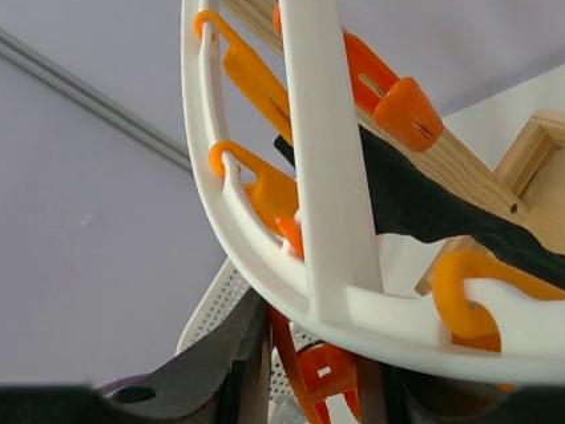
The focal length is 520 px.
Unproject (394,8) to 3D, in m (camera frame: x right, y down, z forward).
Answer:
(0.134, -0.243, 0.622)

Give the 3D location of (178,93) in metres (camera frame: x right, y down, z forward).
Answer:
(-0.165, -0.189, 0.854)

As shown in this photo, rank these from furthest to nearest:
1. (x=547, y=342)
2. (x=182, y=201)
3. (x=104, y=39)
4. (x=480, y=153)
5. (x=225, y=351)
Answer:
(x=182, y=201) > (x=104, y=39) > (x=480, y=153) > (x=225, y=351) > (x=547, y=342)

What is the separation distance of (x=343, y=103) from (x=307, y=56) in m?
0.015

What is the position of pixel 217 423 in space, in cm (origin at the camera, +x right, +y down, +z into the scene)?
(-0.8, 2.7, 6.5)

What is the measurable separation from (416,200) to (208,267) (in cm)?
85.0

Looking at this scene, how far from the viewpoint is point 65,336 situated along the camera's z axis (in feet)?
2.603

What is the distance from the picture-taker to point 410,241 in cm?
67.0

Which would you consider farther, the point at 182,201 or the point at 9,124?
the point at 182,201

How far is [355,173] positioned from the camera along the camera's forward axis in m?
0.112

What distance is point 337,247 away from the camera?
10.6 cm

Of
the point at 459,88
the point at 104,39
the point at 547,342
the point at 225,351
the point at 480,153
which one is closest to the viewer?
the point at 547,342

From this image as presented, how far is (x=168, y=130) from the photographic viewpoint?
0.945m

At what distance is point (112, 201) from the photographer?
89.4cm

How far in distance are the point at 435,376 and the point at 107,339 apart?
82.8 cm

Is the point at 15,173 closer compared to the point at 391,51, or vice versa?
the point at 391,51

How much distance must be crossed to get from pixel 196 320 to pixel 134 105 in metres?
0.377

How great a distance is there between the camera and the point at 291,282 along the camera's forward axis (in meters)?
0.117

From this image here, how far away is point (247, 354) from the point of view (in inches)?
3.73

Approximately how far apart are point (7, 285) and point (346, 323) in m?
0.778

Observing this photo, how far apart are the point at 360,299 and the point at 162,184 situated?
0.899 metres

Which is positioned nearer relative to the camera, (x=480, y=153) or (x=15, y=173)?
(x=480, y=153)

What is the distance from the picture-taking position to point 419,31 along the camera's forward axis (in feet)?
2.101
